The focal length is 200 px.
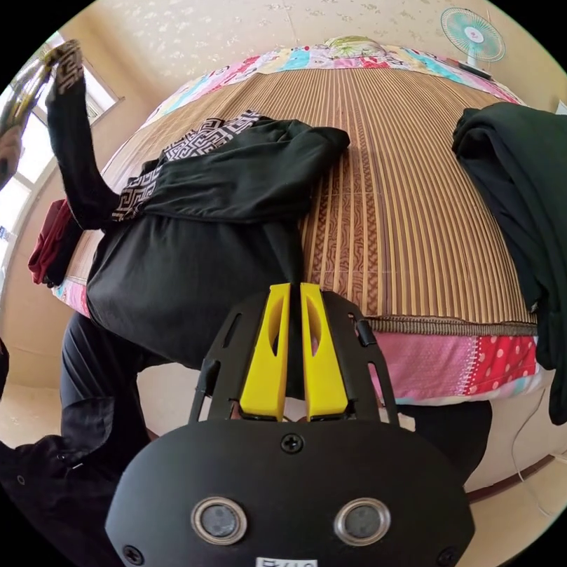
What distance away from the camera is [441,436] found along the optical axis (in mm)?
114

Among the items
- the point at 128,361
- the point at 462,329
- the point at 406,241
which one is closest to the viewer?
the point at 462,329

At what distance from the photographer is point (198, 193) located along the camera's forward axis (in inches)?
9.88

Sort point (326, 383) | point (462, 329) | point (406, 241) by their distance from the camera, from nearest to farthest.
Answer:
1. point (326, 383)
2. point (462, 329)
3. point (406, 241)

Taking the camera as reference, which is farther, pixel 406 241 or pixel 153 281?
pixel 153 281

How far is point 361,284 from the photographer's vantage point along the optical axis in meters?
0.16

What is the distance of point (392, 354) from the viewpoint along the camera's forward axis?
0.14 m

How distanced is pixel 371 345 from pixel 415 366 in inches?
3.90

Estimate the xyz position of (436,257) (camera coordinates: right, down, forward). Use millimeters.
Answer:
(141, -26, 149)

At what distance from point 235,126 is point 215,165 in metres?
0.13

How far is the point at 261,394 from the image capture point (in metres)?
0.06

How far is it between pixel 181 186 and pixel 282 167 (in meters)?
0.16

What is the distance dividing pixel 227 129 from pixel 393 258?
1.261 feet

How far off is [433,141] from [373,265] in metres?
0.25

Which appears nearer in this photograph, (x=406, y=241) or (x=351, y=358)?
(x=351, y=358)

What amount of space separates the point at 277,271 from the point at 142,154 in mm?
704

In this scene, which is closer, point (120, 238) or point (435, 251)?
point (435, 251)

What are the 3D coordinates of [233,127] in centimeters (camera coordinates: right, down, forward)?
(-10.0, -30.3, 31.1)

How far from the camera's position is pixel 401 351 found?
0.14 meters

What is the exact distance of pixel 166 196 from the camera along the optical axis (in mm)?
267

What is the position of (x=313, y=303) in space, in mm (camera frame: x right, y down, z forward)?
(16, 10, 102)

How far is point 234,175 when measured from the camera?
0.25 m

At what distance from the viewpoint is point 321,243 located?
0.622 ft
